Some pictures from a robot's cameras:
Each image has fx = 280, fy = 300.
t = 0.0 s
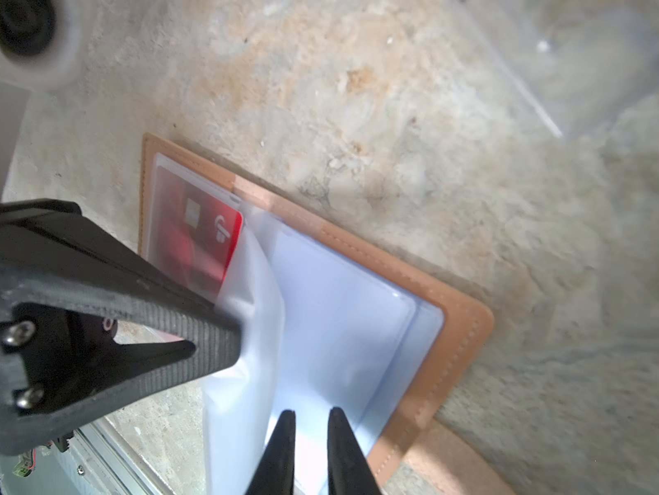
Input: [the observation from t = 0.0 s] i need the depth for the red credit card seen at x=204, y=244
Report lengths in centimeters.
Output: 12.9 centimetres
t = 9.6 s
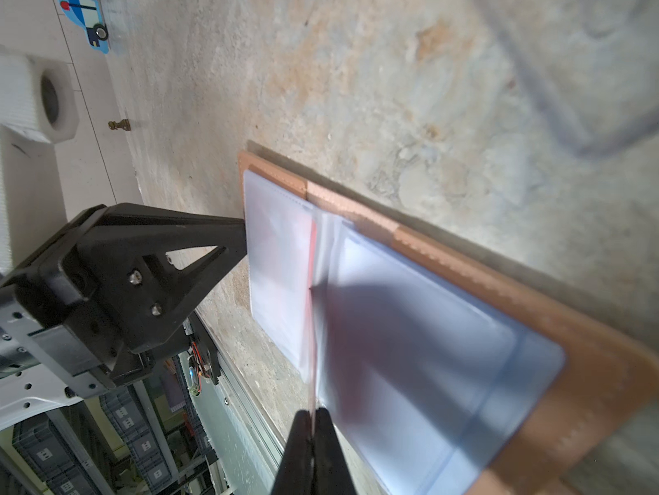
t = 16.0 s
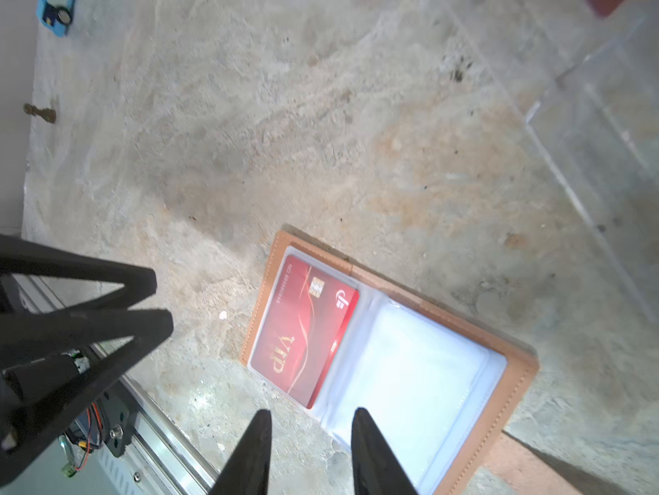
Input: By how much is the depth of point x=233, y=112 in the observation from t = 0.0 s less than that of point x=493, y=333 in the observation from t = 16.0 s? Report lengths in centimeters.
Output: 3.4 centimetres
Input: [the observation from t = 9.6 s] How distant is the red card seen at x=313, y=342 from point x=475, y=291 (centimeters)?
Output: 8.4 centimetres
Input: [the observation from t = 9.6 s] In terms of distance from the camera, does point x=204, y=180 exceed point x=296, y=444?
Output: yes
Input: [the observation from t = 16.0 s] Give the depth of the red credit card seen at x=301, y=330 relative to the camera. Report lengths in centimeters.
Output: 19.2 centimetres
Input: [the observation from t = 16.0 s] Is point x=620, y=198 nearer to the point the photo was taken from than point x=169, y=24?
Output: yes
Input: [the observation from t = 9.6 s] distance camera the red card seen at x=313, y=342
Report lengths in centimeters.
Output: 13.6 centimetres
